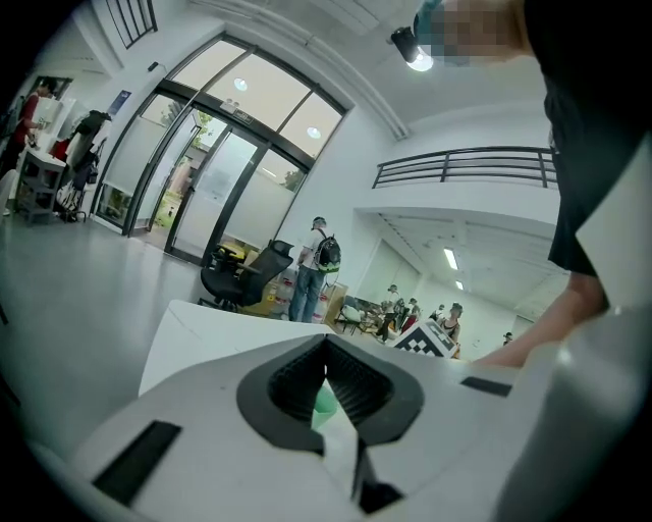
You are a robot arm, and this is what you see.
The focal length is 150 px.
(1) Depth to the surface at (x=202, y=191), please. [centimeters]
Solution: 202.9 cm
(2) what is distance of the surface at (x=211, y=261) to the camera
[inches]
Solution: 91.3 in
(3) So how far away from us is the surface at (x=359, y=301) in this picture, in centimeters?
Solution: 410.4 cm
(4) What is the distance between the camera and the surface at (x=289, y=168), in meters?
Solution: 2.649 m
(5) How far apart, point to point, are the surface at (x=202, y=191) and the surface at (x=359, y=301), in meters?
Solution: 4.289 m
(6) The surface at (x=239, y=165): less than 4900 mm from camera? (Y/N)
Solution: Y
